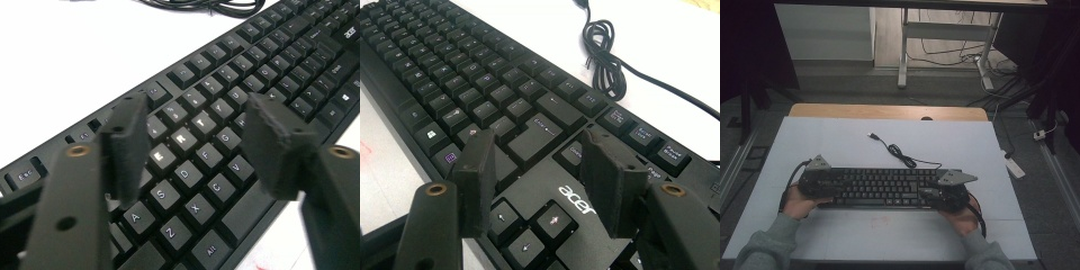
### Find the depth of the spot at (396, 189). (in centimetres)
14.8 cm

### Quick check: how far is the spot at (396, 189) from the spot at (367, 35)? (in centimetres)
17.0 cm

### How far is the spot at (574, 33) to the spot at (464, 171)? (in centimetres)
23.9 cm

